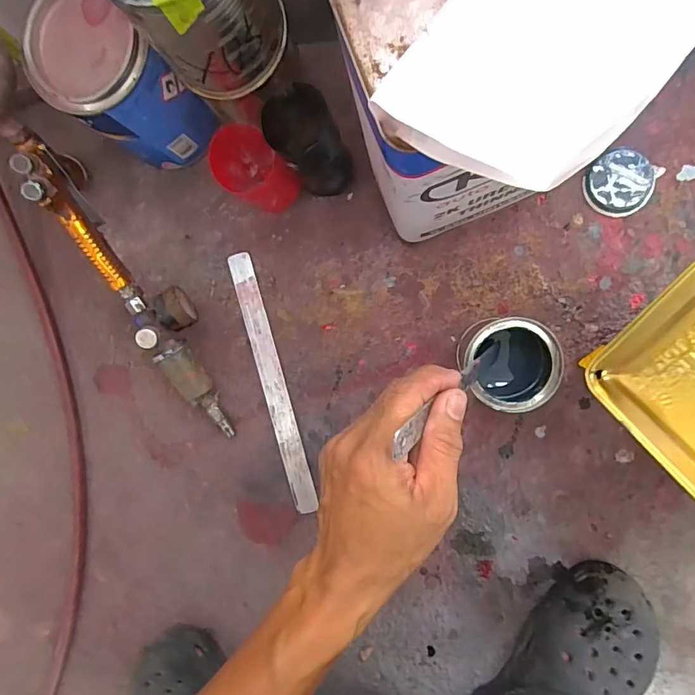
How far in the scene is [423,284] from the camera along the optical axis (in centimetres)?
46.0

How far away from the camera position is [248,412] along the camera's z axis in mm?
492

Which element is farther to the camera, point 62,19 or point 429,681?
point 429,681

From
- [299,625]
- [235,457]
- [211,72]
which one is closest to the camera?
[299,625]

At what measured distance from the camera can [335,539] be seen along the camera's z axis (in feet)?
0.859

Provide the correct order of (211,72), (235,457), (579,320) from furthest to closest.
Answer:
(235,457) > (579,320) > (211,72)

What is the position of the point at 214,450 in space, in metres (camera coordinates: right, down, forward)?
(-0.147, 0.115, 0.505)

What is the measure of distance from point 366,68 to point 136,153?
0.356m

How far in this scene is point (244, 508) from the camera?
49.9 centimetres

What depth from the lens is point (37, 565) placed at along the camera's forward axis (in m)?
0.537

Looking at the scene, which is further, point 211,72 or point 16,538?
point 16,538

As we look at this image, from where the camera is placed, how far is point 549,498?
453 mm

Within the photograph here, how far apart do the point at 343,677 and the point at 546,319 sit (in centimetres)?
44.2

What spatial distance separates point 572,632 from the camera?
41.0 centimetres

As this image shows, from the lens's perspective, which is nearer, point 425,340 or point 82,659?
point 425,340

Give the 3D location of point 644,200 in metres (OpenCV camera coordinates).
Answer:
(0.281, -0.139, 0.427)

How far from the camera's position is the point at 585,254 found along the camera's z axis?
1.440 feet

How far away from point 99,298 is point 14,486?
0.252 m

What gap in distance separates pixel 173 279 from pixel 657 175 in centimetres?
49.7

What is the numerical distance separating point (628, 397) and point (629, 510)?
0.257 metres

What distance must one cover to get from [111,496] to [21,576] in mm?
161

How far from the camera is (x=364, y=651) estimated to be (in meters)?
0.482

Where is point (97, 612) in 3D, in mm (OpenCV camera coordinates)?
(-296, 315, 538)
